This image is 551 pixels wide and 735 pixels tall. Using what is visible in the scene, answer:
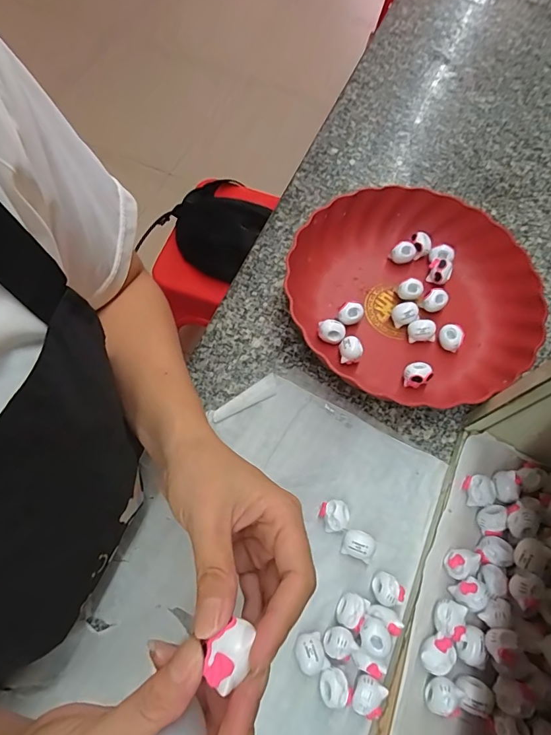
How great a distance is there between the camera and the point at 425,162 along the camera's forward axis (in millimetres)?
557

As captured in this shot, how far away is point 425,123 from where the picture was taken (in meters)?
0.60

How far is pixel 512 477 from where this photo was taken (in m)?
0.34

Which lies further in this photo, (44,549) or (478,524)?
(478,524)

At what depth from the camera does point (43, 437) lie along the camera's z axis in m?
0.20

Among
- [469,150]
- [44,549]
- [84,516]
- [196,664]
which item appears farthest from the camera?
[469,150]

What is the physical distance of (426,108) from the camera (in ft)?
2.00

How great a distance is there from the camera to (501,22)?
725 mm

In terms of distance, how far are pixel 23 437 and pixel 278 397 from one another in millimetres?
235

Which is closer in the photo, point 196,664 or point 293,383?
point 196,664

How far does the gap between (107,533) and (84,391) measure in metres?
0.11

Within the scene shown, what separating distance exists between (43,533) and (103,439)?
0.06m

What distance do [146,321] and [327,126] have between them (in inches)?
16.42

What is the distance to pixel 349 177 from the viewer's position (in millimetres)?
540

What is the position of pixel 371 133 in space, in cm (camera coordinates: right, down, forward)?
(12.7, -30.7, 57.9)

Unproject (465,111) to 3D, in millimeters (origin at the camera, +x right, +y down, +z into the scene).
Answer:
(263, -353, 613)

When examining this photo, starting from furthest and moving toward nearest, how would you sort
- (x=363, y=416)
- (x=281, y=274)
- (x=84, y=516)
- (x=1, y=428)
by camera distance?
(x=281, y=274), (x=363, y=416), (x=84, y=516), (x=1, y=428)

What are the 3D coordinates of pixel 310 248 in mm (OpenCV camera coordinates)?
(36, -123, 448)

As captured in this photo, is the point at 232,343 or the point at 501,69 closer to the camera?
the point at 232,343

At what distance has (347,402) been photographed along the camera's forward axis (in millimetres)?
399

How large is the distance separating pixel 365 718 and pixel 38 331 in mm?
340

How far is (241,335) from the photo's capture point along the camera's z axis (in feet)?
1.39

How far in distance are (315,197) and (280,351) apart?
0.22m
